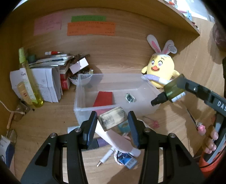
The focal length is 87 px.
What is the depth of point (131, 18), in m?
0.286
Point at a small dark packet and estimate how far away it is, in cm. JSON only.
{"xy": [130, 98], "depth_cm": 31.0}
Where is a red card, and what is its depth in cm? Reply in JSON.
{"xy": [104, 98], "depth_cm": 29.2}
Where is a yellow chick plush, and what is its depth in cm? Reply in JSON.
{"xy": [160, 66], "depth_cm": 34.5}
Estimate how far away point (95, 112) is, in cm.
11.3
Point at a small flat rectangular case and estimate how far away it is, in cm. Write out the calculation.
Pixel: (112, 120)
Edge pixels: (100, 124), (125, 111)
Apparent size = sqrt((125 - 100)^2 + (124 - 111)^2) = 28 px
Physical size: about 3.9 cm
Distance from the camera = focal length * physical size / apparent size = 87 * 3.9 / 28 = 12.1 cm
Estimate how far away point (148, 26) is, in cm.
32.3
